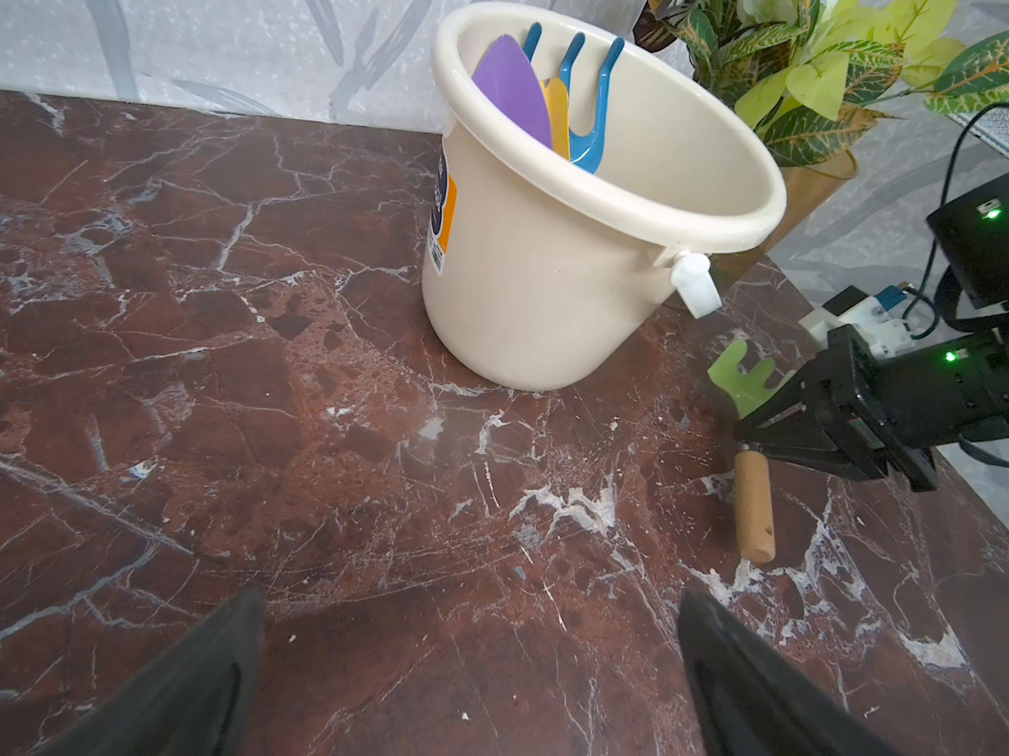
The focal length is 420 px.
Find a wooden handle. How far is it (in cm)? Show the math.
Pixel: (753, 508)
Opposite edges: (750, 450), (757, 563)
Size in pixels = sqrt((757 - 750)**2 + (563 - 450)**2) = 113 px
Actual size ~ 8.1 cm
Distance = focal length * actual size / size in pixels = 420 * 8.1 / 113 = 30.1 cm
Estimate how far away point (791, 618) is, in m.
0.307
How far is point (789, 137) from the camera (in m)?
0.331
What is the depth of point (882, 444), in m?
0.272
